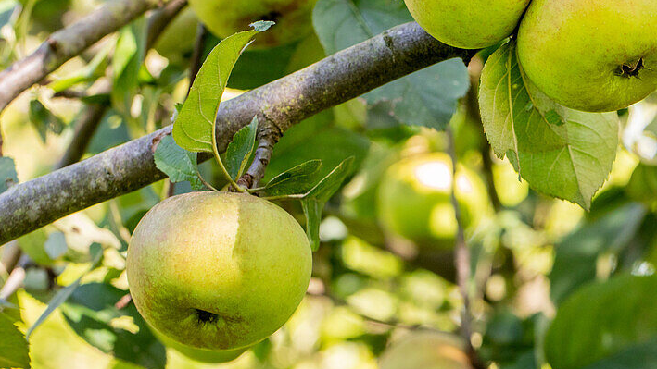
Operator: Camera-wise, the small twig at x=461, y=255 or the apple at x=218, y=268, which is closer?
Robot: The apple, I think.
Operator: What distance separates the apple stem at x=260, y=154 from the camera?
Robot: Looks like 391 mm.
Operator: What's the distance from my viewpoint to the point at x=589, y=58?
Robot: 364 mm from the camera.
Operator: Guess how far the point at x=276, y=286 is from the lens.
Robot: 377 mm or so.
